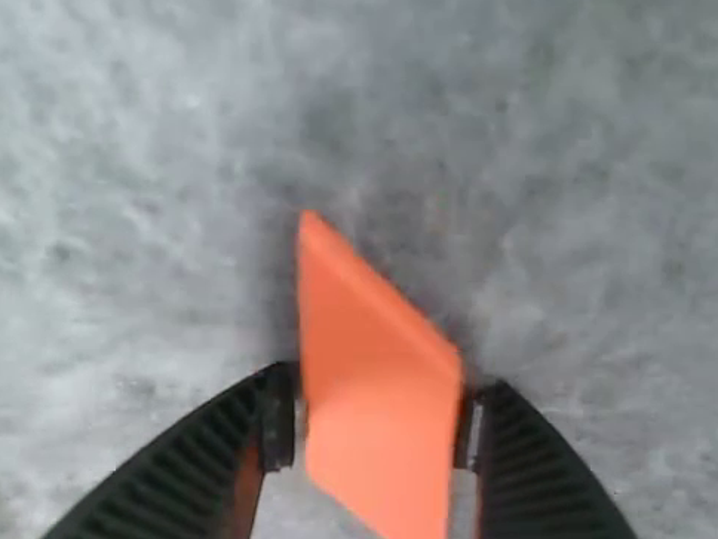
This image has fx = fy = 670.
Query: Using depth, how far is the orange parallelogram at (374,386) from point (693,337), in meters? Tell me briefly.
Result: roughly 0.051m
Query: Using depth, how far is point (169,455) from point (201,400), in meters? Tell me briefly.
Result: roughly 0.025m
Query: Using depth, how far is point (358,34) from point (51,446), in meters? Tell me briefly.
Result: roughly 0.097m
